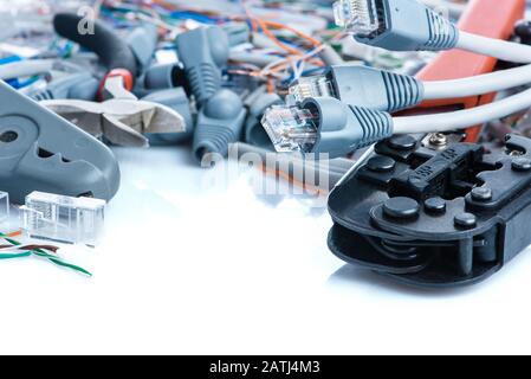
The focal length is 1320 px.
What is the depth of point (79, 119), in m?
0.390
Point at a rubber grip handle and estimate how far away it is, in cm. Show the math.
Position in the image: (97, 42)
Endpoints: (54, 15), (137, 66)
Apparent size = √((137 - 54)² + (66 - 15)²) = 97 px
Physical size ≈ 3.3 cm
Distance from the camera = focal length · physical size / apparent size = 1320 · 3.3 / 97 = 44.9 cm
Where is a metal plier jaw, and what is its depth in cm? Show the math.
Position in the image: (120, 115)
Endpoints: (41, 103), (185, 124)
Apparent size = √((185 - 41)² + (124 - 103)²) = 146 px
Physical size ≈ 4.3 cm
Distance from the camera = focal length · physical size / apparent size = 1320 · 4.3 / 146 = 38.9 cm
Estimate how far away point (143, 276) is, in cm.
33.7
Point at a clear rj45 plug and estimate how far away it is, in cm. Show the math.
Position in the image: (63, 218)
Endpoints: (21, 212), (102, 223)
Apparent size = √((102 - 21)² + (223 - 212)²) = 82 px
Physical size ≈ 2.1 cm
Distance from the camera = focal length · physical size / apparent size = 1320 · 2.1 / 82 = 33.8 cm
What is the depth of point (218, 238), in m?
0.356
